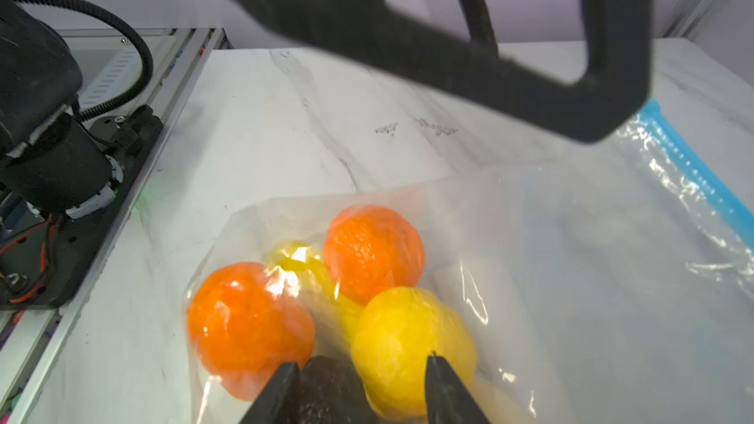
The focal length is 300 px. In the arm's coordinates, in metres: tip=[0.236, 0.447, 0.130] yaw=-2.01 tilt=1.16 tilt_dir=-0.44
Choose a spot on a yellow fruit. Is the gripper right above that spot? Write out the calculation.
Yellow fruit: pixel (404, 338)
Spot straight below the gripper: (355, 420)
Error right in the image: about 0.020 m
Error up in the image: about 0.017 m
Image right, in the arm's axes = (cos(yaw), sin(yaw)) = (cos(-2.01), sin(-2.01)) = (-0.425, -0.905)
Image up, in the arm's axes = (-sin(yaw), cos(yaw)) = (0.905, -0.425)
Move = error right * image right + error up * image up = 0.020 * (-0.425, -0.905) + 0.017 * (0.905, -0.425) = (0.007, -0.025) m
New position = tip + move = (0.236, 0.447) + (0.007, -0.025) = (0.243, 0.422) m
Distance to move = sqrt(0.007^2 + (-0.025)^2) = 0.026 m
Lined up (within 0.02 m)? 0.026 >= 0.02, so no
